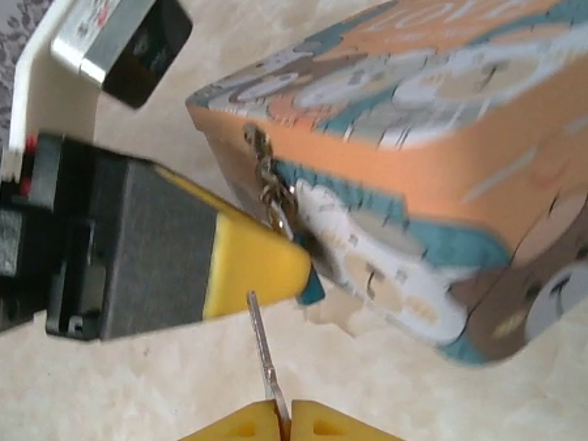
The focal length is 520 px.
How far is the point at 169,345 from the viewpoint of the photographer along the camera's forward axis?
13.87 inches

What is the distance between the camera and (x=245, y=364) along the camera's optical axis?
12.04 inches

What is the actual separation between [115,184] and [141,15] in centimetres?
5.8

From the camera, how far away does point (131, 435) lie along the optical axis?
33.4cm

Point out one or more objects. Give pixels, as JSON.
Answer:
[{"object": "tin", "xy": [447, 167]}, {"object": "key", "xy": [264, 343]}]

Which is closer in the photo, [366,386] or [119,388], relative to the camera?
[366,386]

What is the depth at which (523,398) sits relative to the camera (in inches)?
8.38

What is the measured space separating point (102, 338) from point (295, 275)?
6.8cm

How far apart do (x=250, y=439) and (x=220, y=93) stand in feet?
0.577

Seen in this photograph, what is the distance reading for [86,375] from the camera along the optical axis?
1.283 feet

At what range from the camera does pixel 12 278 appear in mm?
156

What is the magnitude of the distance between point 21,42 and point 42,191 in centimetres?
64.0

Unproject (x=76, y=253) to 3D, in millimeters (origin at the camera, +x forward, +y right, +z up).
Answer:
(169, -73, -11)

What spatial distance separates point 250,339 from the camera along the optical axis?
12.27 inches

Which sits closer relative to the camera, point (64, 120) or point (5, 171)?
point (5, 171)

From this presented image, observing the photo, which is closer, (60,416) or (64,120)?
(64,120)

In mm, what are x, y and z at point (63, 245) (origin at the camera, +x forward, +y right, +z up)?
(165, -76, -8)

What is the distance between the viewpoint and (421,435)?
0.752 ft
